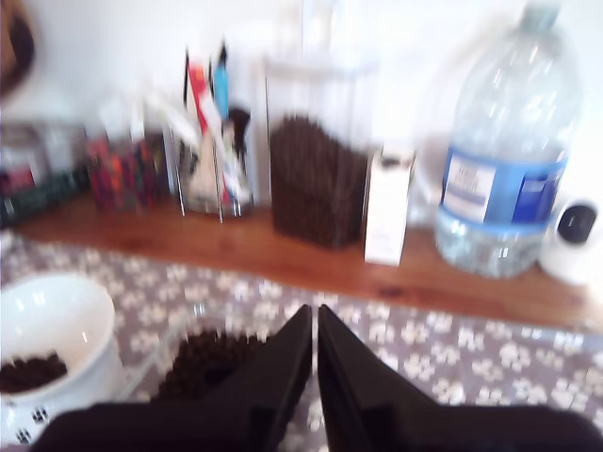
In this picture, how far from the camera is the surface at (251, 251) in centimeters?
67.0 cm

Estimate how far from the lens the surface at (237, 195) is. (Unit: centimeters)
76.9 cm

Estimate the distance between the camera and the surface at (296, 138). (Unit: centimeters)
66.8 cm

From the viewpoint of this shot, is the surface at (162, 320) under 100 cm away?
yes

